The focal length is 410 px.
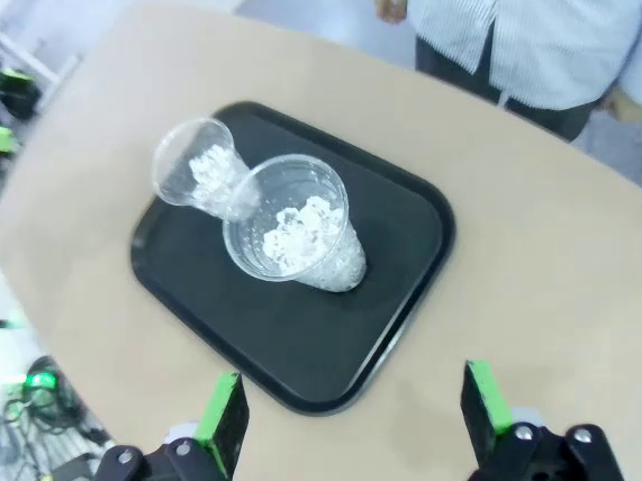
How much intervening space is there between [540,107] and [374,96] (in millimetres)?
255

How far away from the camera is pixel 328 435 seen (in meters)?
0.366

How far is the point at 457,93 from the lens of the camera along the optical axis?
0.422 metres

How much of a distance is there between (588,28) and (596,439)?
1.518 feet

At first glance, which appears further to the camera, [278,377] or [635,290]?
[278,377]

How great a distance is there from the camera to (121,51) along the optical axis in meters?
0.693

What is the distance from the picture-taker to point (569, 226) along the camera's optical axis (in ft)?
1.127

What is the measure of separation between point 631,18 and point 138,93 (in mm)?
736

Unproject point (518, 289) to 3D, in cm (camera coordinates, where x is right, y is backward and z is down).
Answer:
(18.2, -34.6, 4.4)

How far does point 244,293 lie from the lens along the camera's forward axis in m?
0.443

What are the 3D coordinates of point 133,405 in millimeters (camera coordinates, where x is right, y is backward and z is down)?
(-241, -460, 210)

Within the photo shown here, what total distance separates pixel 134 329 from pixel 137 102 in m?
0.384

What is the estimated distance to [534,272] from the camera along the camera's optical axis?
1.129 ft

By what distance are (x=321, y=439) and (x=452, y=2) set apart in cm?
52.3

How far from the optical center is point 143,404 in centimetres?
45.5

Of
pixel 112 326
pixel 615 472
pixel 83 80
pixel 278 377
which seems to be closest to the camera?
pixel 615 472

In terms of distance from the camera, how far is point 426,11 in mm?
487

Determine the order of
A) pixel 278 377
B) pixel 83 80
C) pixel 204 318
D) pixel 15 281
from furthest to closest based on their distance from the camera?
pixel 83 80 > pixel 15 281 > pixel 204 318 > pixel 278 377

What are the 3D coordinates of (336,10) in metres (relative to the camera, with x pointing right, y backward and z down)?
(0.076, -1.711, -1.074)

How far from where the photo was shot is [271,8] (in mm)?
1833

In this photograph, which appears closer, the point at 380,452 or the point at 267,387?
the point at 380,452

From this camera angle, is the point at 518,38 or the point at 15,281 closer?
the point at 518,38

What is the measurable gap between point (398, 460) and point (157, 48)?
73.9 centimetres
